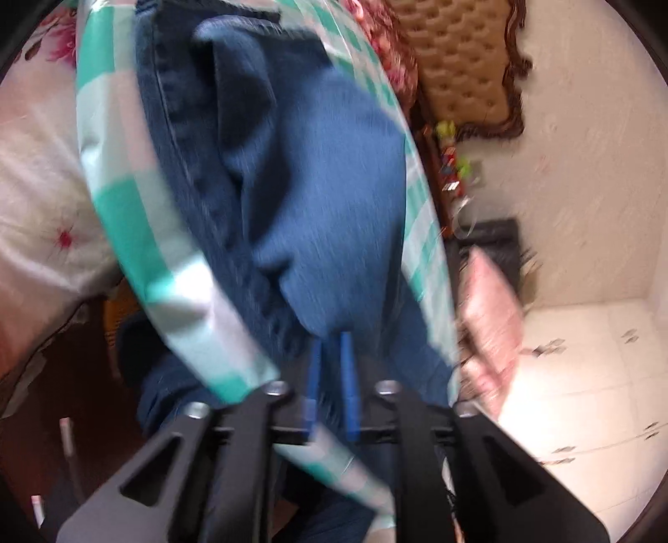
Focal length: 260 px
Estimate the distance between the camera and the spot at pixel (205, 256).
Approximately 11.3 cm
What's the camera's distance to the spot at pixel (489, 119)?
Approximately 103.6 cm
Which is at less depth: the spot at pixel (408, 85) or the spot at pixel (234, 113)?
The spot at pixel (234, 113)
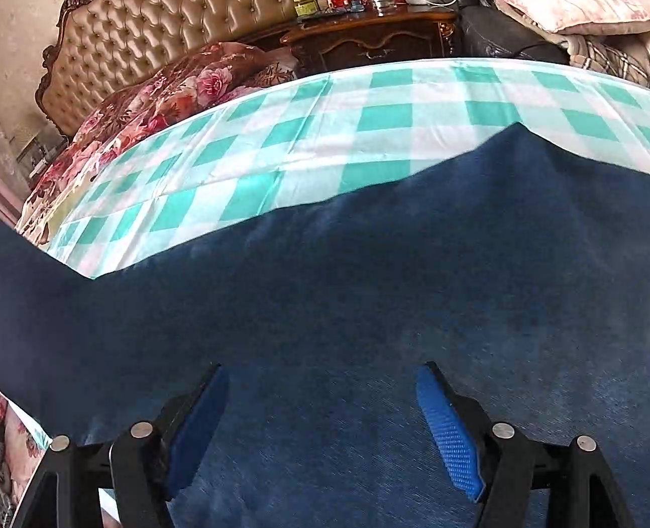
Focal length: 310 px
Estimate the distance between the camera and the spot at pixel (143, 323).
Approximately 21.8 cm
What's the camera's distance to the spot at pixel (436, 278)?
Approximately 16.1 cm
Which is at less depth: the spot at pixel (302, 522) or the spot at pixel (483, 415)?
The spot at pixel (483, 415)
